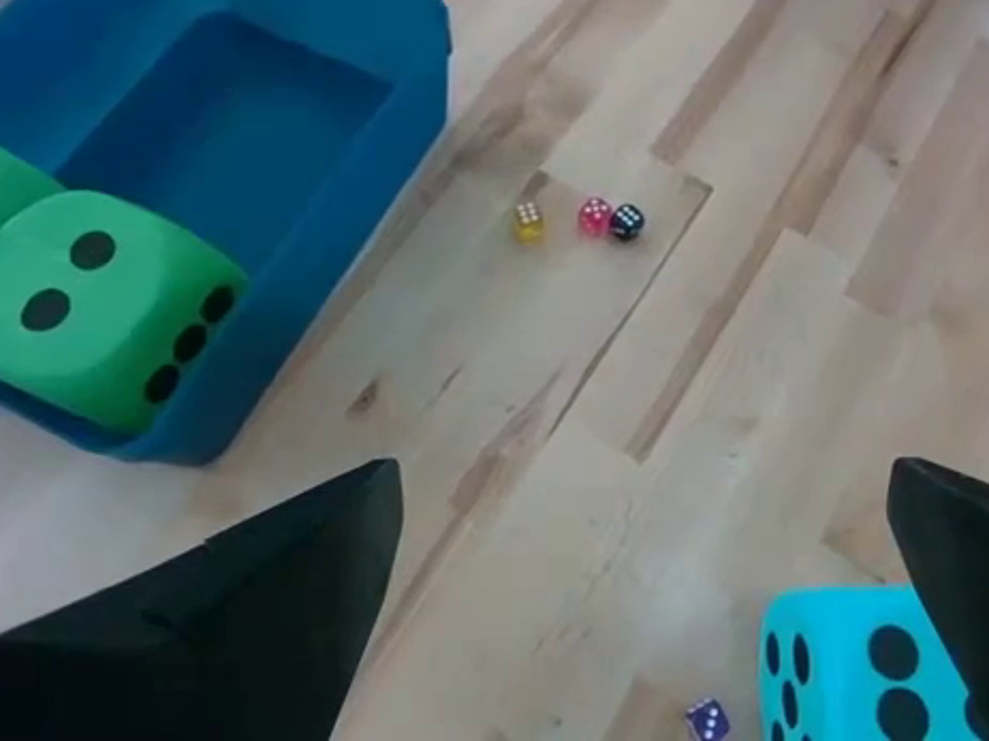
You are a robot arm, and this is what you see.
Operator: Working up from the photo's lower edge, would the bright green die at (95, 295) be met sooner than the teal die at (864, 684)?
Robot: No
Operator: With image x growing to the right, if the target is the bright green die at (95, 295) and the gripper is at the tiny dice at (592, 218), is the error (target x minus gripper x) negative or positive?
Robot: Negative
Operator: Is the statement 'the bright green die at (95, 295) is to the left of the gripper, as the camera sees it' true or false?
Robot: True
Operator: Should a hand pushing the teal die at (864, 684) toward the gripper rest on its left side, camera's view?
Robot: No
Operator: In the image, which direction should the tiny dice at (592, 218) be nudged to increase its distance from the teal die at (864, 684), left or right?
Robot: Left
